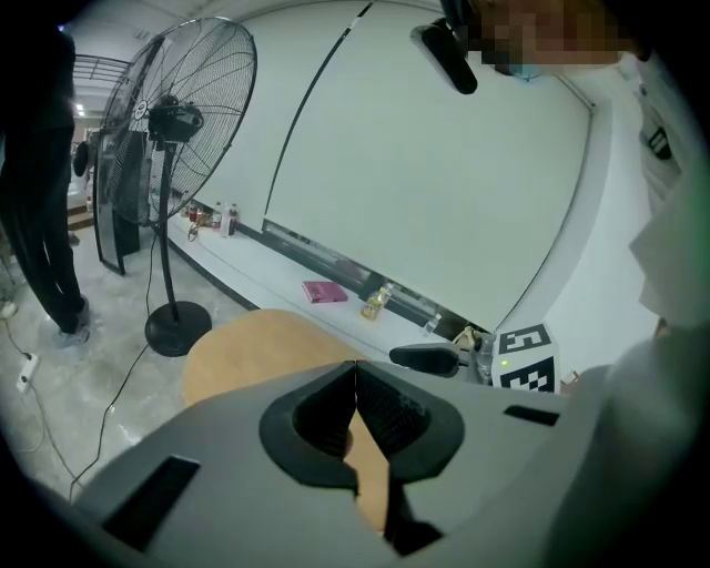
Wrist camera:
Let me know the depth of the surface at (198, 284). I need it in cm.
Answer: About 104.2 centimeters.
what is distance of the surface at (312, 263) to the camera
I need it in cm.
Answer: About 116.9 centimeters.
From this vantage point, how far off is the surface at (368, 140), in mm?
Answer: About 710 millimeters.
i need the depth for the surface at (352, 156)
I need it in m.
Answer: About 0.761 meters.
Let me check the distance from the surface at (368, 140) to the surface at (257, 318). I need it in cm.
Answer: About 97.5 centimeters.
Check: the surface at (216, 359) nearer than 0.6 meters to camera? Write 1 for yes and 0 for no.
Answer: 1
